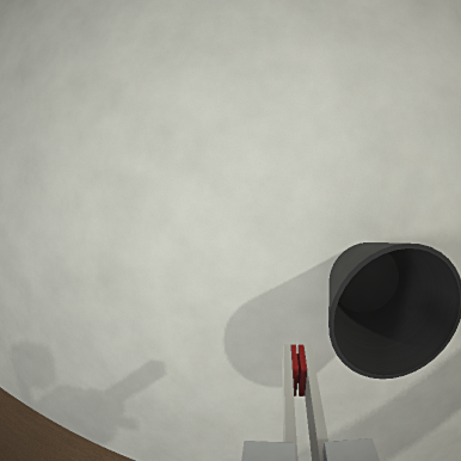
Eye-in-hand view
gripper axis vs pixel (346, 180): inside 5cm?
no
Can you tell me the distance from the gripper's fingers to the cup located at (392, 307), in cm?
roughly 13.9cm
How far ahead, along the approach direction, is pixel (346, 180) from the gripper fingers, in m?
roughly 0.122m
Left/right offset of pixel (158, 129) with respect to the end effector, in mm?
left by 107mm
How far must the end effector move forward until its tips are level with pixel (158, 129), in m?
roughly 0.122m
